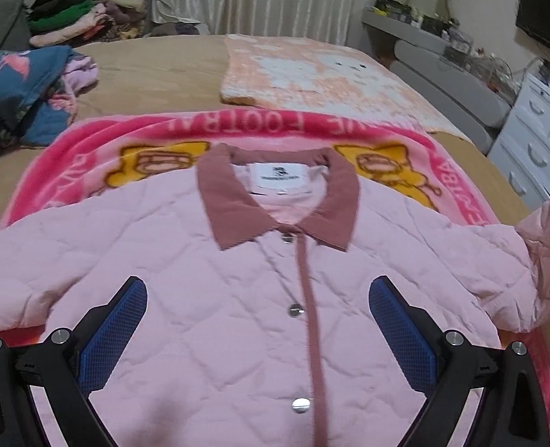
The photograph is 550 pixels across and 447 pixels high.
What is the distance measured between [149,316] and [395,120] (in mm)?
715

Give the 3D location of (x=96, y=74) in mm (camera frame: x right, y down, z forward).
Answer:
(-595, -495, 670)

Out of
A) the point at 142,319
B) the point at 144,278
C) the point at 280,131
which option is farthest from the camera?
the point at 280,131

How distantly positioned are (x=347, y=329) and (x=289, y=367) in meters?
0.075

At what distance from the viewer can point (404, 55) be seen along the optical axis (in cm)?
166.3

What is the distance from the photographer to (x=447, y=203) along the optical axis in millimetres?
448

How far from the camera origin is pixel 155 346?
0.224 meters

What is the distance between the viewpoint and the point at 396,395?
213 millimetres

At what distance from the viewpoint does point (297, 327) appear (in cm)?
26.2

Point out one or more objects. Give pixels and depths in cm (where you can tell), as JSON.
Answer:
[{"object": "white dresser", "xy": [543, 136]}, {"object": "pink quilted jacket", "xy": [212, 278], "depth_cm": 28.6}, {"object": "peach-and-white blanket", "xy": [323, 79], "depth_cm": 81.8}, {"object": "darker pink collar", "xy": [233, 210], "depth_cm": 33.8}, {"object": "bright pink blanket", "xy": [49, 189], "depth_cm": 35.0}]

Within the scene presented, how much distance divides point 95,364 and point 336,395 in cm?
22.3

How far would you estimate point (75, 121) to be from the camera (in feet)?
1.718

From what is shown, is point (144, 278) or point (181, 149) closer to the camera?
point (144, 278)

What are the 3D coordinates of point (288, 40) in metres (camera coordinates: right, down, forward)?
(0.092, -0.996, 1.244)

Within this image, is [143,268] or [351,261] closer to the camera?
[143,268]

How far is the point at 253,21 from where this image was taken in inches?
77.20

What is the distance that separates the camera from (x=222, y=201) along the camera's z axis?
13.47 inches

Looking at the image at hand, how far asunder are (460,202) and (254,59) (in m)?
0.867
